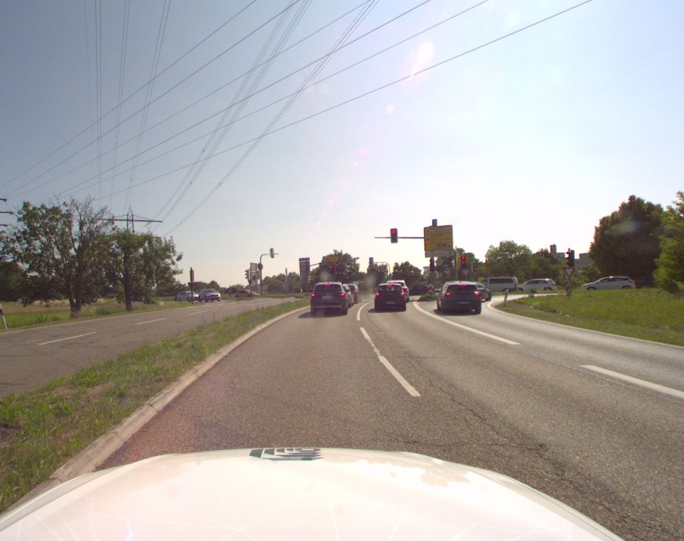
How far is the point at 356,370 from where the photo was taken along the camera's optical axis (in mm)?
7605

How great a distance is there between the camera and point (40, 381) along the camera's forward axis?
6153mm

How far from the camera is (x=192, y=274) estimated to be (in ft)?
131

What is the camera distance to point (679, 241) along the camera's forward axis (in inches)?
1148

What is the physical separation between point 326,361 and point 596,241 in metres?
56.6

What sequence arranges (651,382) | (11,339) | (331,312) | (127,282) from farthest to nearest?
(127,282) > (331,312) > (11,339) > (651,382)

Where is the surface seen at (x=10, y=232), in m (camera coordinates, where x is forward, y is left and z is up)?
(21.39, 18.17, 2.09)

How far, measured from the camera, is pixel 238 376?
276 inches

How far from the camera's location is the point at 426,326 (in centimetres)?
1534

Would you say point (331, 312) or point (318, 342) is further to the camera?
point (331, 312)

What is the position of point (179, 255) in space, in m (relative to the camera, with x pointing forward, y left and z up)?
(30.45, 12.05, 1.08)

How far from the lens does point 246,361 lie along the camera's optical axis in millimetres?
8145

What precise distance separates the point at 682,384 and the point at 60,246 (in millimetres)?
25617

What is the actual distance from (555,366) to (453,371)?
1934mm

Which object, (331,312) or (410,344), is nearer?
(410,344)

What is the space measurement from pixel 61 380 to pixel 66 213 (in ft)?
65.9

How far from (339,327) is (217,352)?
645 cm

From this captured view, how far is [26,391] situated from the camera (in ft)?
16.2

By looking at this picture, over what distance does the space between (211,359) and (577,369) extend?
21.1 ft

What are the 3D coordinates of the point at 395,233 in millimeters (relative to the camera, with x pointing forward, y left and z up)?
(41866, -4652, 3387)

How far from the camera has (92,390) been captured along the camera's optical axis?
5233 millimetres

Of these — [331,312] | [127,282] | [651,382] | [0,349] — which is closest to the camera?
[651,382]

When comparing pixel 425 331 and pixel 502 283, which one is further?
pixel 502 283
